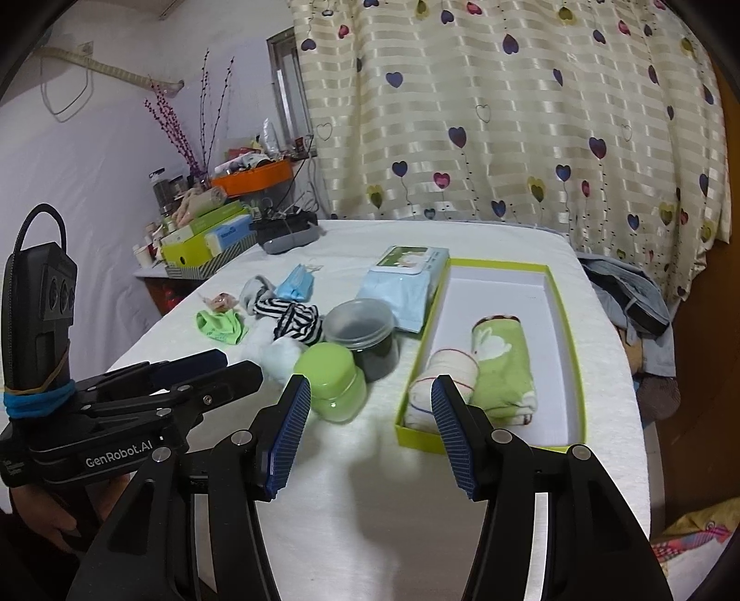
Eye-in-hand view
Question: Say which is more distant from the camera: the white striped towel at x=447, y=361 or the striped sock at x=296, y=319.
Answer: striped sock

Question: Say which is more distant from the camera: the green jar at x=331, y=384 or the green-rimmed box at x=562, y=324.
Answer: green-rimmed box

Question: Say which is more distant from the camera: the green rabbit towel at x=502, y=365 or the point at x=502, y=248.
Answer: point at x=502, y=248

